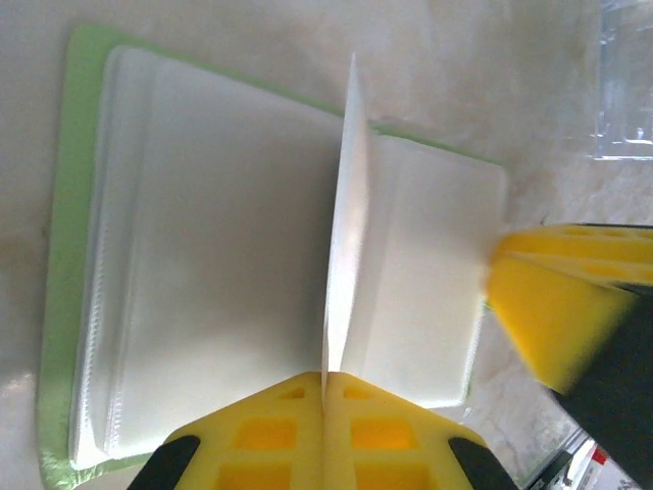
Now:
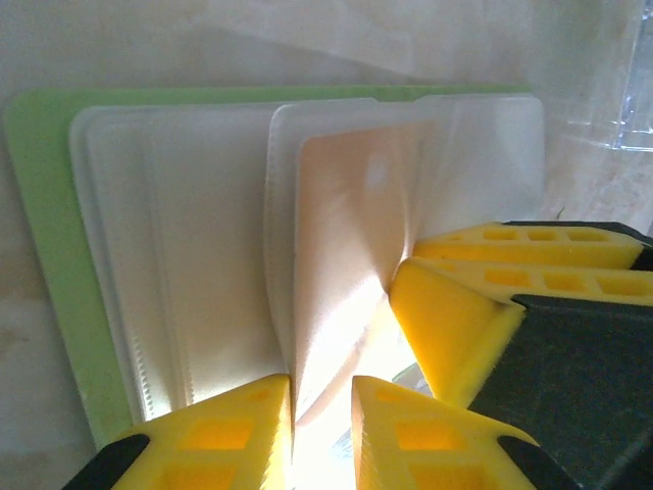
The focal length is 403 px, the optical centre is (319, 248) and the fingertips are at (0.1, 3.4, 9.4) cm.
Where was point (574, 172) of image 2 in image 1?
[554, 180]
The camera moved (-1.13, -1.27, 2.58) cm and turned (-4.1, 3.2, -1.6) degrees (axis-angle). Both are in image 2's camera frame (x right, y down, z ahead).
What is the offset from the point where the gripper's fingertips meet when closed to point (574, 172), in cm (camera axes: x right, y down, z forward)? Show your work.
Same point in image 1: (554, 180)
Lens distortion: small
With the camera's turn undone = (554, 180) rotated by (4.1, -3.2, 1.6) degrees = (530, 159)
Shift in x = 530 - 574 = -44 px
Pixels from centre = 530 - 319 = 211 px
Depth = (focal length * move right - pixels from centre * move ahead) / shift = (403 * (-1.13) - 211 * 2.58) / (-44) = (-455.39 - 544.38) / (-44) = -999.77 / (-44) = 22.7 cm
Right of the camera: about 14.6 cm
Down from the camera: about -4.4 cm
Offset = (right, down, depth) - fingertips = (14.6, -4.4, 22.7) - (0.1, 3.4, 9.4) = (14.5, -7.8, 13.3) cm
Between the fingers? no
